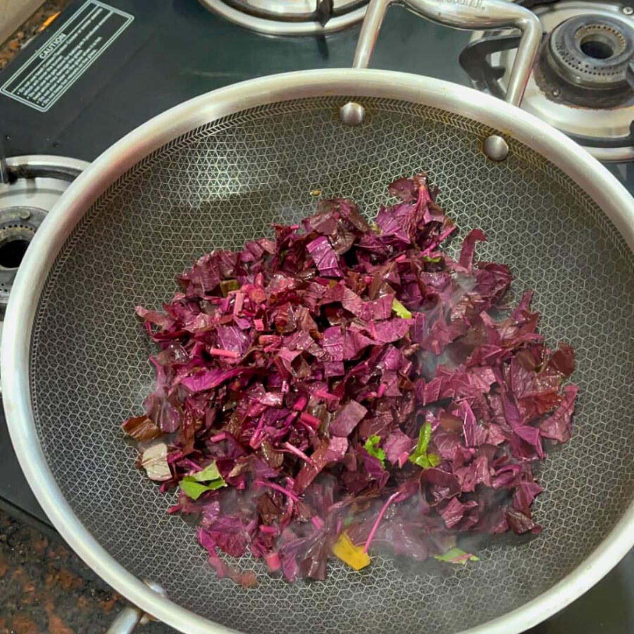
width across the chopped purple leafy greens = 0.214 m
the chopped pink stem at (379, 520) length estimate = 0.031 m
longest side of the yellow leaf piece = 0.018 m
